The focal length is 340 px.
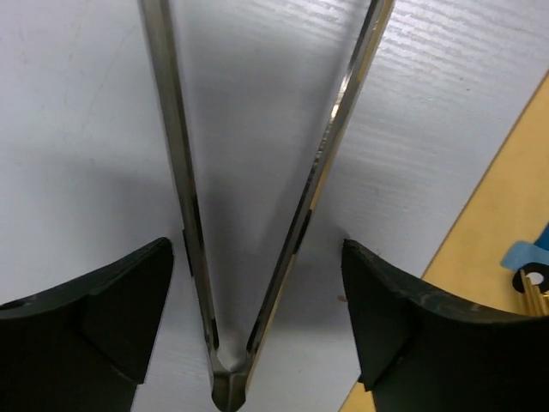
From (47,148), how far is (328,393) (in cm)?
18.9

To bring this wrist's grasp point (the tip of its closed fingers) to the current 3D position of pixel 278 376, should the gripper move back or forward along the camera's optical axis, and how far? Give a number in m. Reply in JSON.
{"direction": "forward", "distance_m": 0.037}

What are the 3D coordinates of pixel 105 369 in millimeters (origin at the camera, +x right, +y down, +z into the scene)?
(-44, 44, 91)

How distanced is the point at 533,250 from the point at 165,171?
0.528 ft

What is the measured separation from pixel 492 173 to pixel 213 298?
0.441 ft

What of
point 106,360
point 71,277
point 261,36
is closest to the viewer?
point 106,360

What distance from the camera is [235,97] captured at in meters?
0.126

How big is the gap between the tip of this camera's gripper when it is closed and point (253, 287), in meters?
0.024

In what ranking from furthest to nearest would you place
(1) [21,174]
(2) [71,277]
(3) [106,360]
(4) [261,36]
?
1. (2) [71,277]
2. (1) [21,174]
3. (4) [261,36]
4. (3) [106,360]

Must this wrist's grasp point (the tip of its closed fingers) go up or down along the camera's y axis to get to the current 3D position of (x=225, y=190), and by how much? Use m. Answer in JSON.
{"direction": "up", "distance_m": 0.024}

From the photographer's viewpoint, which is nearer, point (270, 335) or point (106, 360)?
point (106, 360)

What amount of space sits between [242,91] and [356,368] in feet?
0.503

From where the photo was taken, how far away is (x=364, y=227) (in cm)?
14.5

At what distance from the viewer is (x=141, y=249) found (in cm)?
13.0

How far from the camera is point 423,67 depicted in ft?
0.386

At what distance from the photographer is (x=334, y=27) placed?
0.375ft

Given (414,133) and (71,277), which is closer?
(414,133)

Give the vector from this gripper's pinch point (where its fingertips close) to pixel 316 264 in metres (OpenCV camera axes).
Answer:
(0.028, 0.009, 0.005)

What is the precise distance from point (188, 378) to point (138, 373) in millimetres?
90

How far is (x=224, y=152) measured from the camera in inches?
5.33

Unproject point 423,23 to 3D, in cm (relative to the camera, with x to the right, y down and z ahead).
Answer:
(5.2, -6.2, 11.2)

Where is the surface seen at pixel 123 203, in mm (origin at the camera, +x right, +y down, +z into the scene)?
(-64, -2, 148)

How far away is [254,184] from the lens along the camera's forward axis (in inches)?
5.53

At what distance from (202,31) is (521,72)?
11.2 centimetres

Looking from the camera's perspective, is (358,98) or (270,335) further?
(270,335)

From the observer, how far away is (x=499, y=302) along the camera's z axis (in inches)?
6.24

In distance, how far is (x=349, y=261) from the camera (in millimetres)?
136
